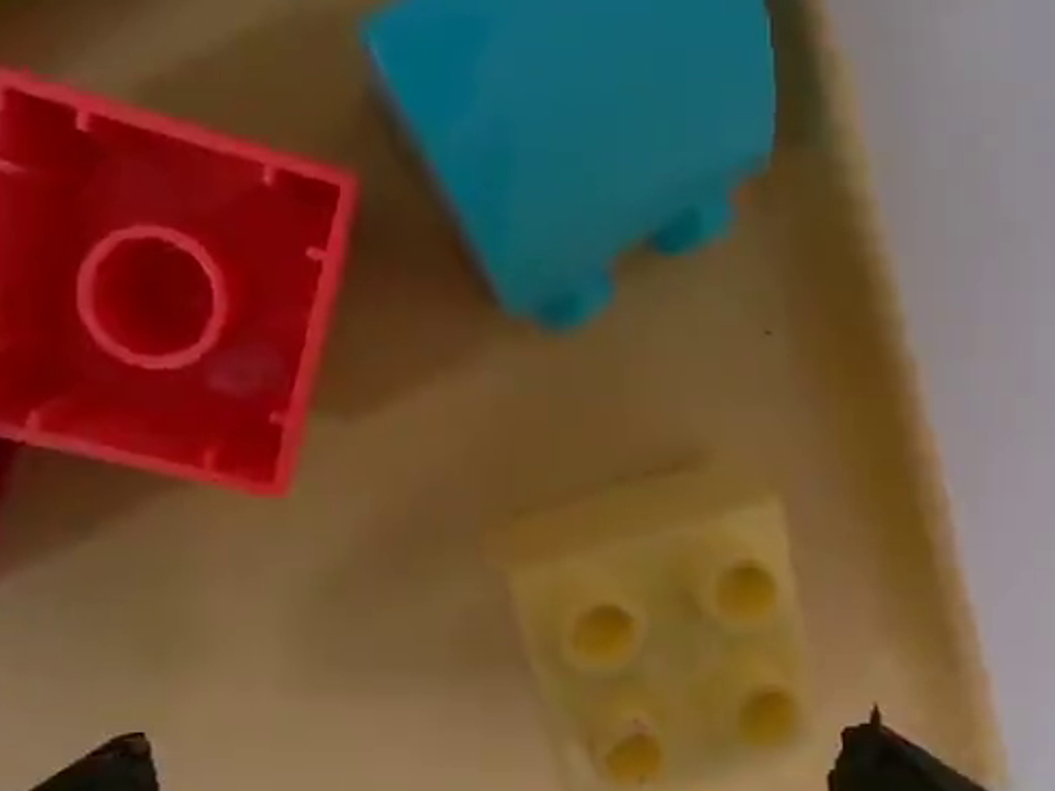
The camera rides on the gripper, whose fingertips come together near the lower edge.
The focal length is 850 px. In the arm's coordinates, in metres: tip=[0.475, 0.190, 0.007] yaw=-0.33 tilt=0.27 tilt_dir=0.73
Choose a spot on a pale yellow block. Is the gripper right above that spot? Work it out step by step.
Pale yellow block: pixel (666, 646)
Going straight down, the gripper lands at: (478, 682)
Offset right in the picture ≈ 0.020 m
Offset up in the picture ≈ 0.013 m
Picture right, in the arm's axes = (cos(yaw), sin(yaw)) = (cos(-0.33), sin(-0.33)) = (0.946, -0.324)
Picture up, in the arm's axes = (-sin(yaw), cos(yaw)) = (0.324, 0.946)
Move = offset right × picture right + offset up × picture up = 0.020 × (0.946, -0.324) + 0.013 × (0.324, 0.946) = (0.023, 0.006) m
Goal = tip + move = (0.475, 0.190) + (0.023, 0.006) = (0.498, 0.196) m
Length of the move = √(0.023² + 0.006²) = 0.024 m
Lined up (within 0.02 m)? 0.024 ≥ 0.02, so no
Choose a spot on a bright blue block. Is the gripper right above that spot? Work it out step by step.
Bright blue block: pixel (575, 109)
Going straight down, the gripper lands at: (478, 682)
Offset right in the picture ≈ 0.006 m
Offset up in the picture ≈ 0.070 m
Picture right, in the arm's axes = (cos(yaw), sin(yaw)) = (cos(-0.33), sin(-0.33)) = (0.946, -0.324)
Picture up, in the arm's axes = (-sin(yaw), cos(yaw)) = (0.324, 0.946)
Move = offset right × picture right + offset up × picture up = 0.006 × (0.946, -0.324) + 0.070 × (0.324, 0.946) = (0.028, 0.064) m
Goal = tip + move = (0.475, 0.190) + (0.028, 0.064) = (0.503, 0.254) m
Length of the move = √(0.028² + 0.064²) = 0.070 m
Lined up (within 0.02 m)? 0.070 ≥ 0.02, so no
